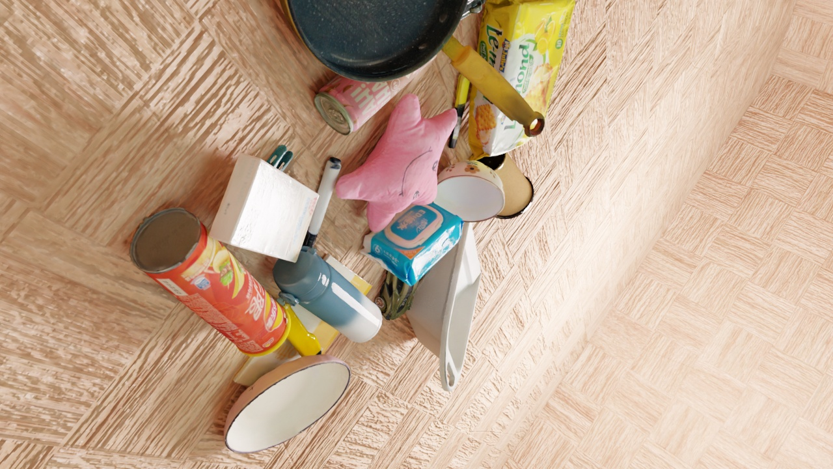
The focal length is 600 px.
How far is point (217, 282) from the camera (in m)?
0.590
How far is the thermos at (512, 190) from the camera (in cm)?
101.5
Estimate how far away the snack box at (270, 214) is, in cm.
61.9
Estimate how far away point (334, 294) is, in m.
0.747
